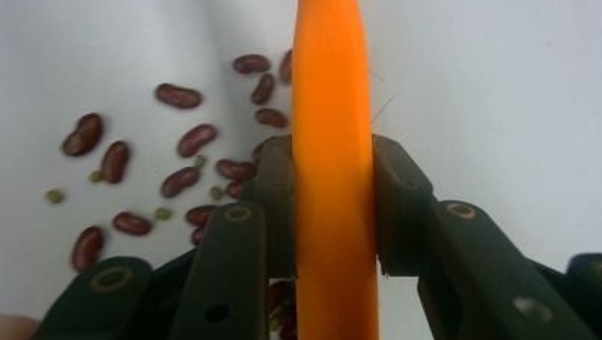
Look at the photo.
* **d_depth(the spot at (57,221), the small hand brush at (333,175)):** 4.2 centimetres
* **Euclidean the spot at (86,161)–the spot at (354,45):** 10.7 centimetres
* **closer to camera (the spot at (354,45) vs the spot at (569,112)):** the spot at (354,45)
